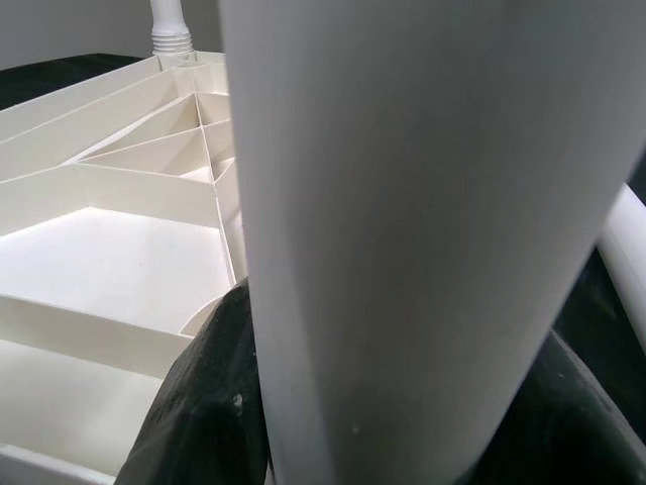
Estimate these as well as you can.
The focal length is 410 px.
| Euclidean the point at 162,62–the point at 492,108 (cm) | 48.3 |
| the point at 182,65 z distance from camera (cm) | 45.0 |
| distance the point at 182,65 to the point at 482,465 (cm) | 48.5 |
